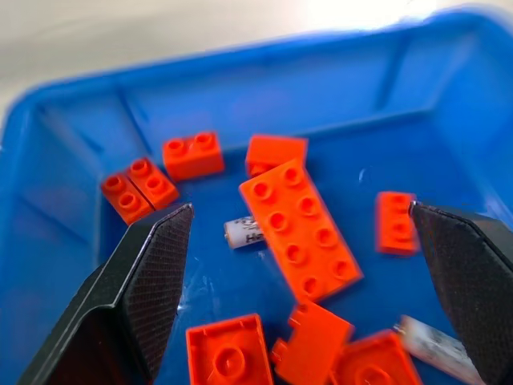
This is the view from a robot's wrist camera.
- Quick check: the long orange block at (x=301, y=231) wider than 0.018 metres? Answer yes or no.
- Yes.
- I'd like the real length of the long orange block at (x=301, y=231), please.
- 67 millimetres.
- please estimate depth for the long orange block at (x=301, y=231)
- 150 millimetres.
